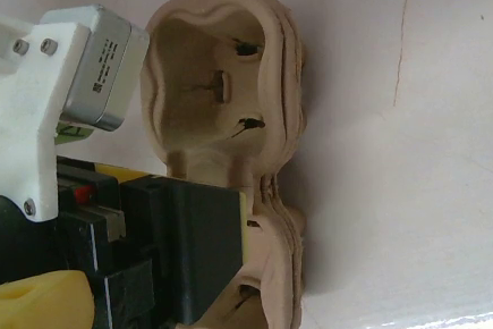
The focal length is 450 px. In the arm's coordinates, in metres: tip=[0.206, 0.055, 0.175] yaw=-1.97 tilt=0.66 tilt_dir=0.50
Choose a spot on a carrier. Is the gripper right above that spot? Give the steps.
Carrier: at (234, 90)
Where the gripper would land: (472, 178)
Gap right in the image ~ -0.143 m
Gap up in the image ~ 0.047 m
Image right, in the arm's axes = (cos(yaw), sin(yaw)) = (cos(-1.97), sin(-1.97)) = (-0.389, -0.921)
Image up, in the arm's axes = (-sin(yaw), cos(yaw)) = (0.921, -0.389)
Move = gap right * image right + gap up * image up = -0.143 * (-0.389, -0.921) + 0.047 * (0.921, -0.389) = (0.099, 0.113) m
Target = tip + move = (0.206, 0.055) + (0.099, 0.113) = (0.305, 0.168) m
Distance to move = sqrt(0.099**2 + 0.113**2) = 0.150 m
Lined up (within 0.02 m)? 0.150 >= 0.02, so no
